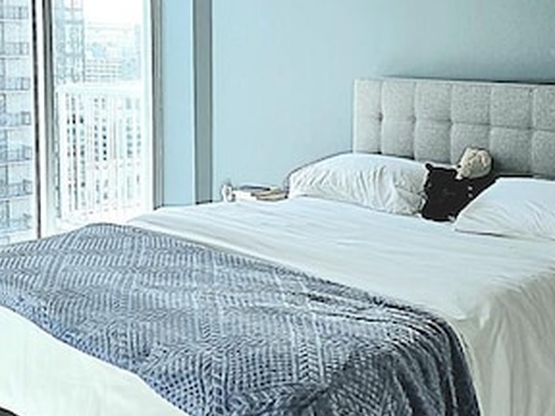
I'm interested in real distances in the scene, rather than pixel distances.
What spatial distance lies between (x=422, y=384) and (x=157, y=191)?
3743 millimetres

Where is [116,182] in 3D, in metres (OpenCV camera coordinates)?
(-1.01, -0.17, 5.56)

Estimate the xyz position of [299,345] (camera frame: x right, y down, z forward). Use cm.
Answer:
(5, 31, 206)

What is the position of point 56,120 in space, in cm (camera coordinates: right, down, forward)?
(-129, -51, 513)

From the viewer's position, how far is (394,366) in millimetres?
2064

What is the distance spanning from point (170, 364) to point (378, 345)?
0.48 metres

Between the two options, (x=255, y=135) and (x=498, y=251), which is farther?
(x=255, y=135)

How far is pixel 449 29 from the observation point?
4.03 meters

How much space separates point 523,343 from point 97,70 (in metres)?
3.57

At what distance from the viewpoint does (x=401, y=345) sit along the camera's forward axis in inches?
83.2

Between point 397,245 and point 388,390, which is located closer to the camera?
point 388,390

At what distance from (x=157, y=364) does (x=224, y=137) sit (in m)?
3.37

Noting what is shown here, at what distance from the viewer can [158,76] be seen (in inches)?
218

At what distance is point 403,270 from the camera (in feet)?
8.90

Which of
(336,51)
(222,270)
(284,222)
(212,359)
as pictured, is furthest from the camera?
(336,51)

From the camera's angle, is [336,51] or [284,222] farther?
[336,51]

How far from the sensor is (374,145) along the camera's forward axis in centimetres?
425

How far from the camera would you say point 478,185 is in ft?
11.8

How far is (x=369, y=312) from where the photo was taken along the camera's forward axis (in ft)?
7.49

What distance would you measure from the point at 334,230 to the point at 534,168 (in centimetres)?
91

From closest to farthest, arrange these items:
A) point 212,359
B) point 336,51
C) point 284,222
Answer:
point 212,359 → point 284,222 → point 336,51

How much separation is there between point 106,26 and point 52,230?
1264mm

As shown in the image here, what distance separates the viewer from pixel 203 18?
5.27 m
